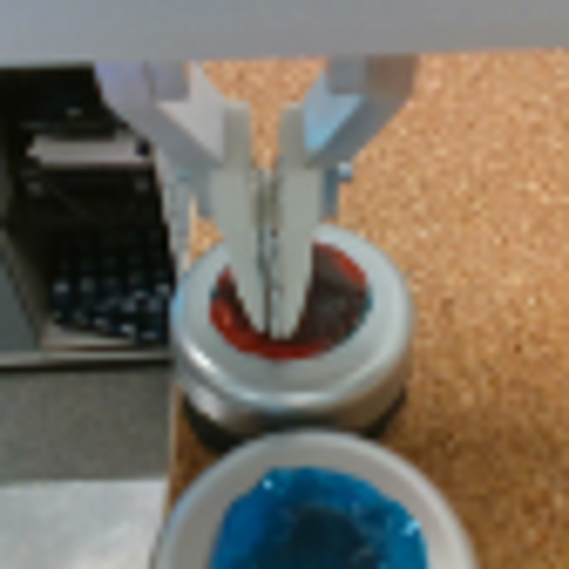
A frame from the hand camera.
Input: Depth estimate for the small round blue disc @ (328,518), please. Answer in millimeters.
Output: 142 millimeters
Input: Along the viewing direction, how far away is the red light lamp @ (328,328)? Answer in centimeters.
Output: 18.0 centimeters
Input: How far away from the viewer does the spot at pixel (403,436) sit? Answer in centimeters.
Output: 20.4 centimeters
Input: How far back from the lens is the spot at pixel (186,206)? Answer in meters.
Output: 1.121 meters
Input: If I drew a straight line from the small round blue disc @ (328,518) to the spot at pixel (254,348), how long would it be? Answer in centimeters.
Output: 4.9 centimeters
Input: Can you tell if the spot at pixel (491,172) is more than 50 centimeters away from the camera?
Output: No
